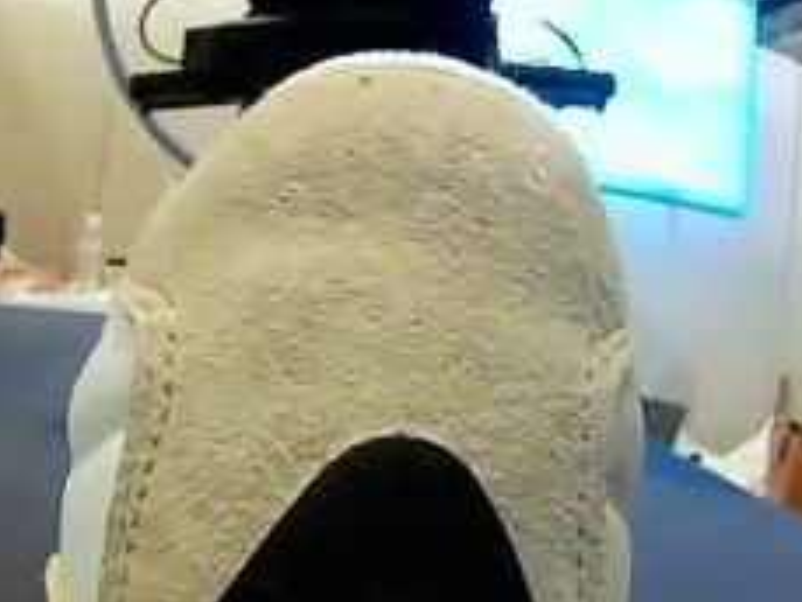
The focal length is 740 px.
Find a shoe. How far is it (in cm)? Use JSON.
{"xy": [358, 351], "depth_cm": 8.0}
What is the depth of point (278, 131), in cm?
8.4
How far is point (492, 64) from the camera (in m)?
0.19
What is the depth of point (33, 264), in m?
2.46
